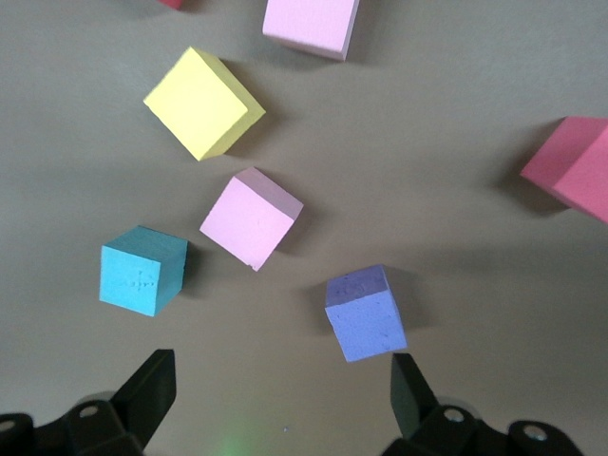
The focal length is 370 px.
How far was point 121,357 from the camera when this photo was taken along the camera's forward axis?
0.46m

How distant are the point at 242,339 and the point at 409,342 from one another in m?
0.19

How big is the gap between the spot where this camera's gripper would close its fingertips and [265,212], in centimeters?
16.8

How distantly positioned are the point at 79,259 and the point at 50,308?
0.08m

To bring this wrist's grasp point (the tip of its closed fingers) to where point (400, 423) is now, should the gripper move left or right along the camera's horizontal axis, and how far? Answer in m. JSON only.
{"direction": "right", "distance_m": 0.045}

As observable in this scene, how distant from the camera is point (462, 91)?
0.32m

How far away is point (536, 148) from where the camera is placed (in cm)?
32.5

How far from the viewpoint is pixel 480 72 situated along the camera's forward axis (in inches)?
12.25

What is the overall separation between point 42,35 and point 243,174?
0.24m

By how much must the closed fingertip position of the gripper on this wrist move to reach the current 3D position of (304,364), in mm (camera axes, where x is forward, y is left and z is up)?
(263, -7, -91)

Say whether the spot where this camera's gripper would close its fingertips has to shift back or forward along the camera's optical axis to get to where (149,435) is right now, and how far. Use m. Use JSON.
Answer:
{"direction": "back", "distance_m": 0.037}

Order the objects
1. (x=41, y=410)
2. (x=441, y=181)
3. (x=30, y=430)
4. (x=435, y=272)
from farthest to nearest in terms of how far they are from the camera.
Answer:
(x=41, y=410)
(x=435, y=272)
(x=441, y=181)
(x=30, y=430)

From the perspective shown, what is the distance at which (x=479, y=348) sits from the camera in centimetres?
39.3

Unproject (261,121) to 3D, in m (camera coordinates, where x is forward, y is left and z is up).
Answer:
(0.346, 0.043, 0.104)

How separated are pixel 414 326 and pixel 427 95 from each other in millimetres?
233

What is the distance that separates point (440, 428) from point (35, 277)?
19.25 inches

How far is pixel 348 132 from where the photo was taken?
339mm

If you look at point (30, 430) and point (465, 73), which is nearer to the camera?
point (30, 430)

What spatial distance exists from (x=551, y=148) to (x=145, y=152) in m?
0.37

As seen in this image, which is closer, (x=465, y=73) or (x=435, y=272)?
(x=465, y=73)

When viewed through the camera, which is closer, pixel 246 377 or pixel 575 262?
pixel 575 262

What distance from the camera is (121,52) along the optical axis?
34.0cm

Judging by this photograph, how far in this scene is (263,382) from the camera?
0.44 meters

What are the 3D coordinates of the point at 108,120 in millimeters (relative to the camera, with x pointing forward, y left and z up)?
(362, 196, 111)

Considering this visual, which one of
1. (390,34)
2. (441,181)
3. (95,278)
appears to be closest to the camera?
(390,34)

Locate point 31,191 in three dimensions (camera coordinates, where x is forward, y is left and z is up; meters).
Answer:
(0.397, 0.299, 0.044)

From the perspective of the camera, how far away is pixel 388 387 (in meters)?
0.42
